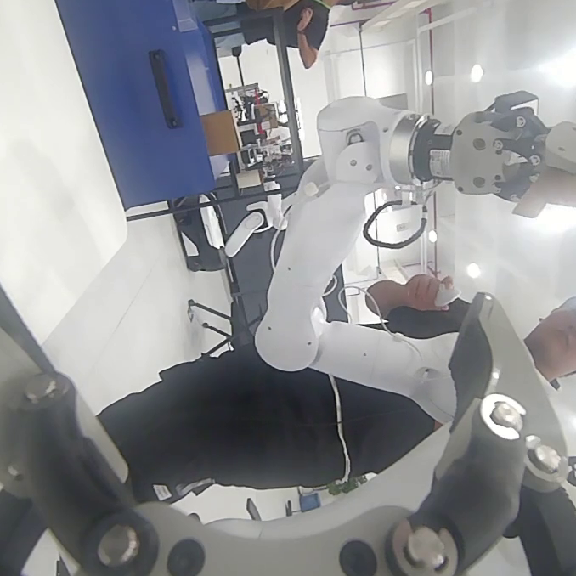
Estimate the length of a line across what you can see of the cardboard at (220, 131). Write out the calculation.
Actual size: about 8.7 cm
Endpoints: (216, 112), (225, 154)
Size in the image = sqrt((225 - 216)^2 + (154 - 112)^2) = 43 px
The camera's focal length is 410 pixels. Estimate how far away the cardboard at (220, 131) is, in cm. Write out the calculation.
Distance from the camera = focal length * actual size / size in the image = 410 * 8.7 / 43 = 83.0 cm
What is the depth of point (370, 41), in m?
6.795
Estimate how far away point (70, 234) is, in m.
0.521
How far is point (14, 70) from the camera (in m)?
0.452
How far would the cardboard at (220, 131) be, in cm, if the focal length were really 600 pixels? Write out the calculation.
Distance from the camera = focal length * actual size / size in the image = 600 * 8.7 / 43 = 121.4 cm
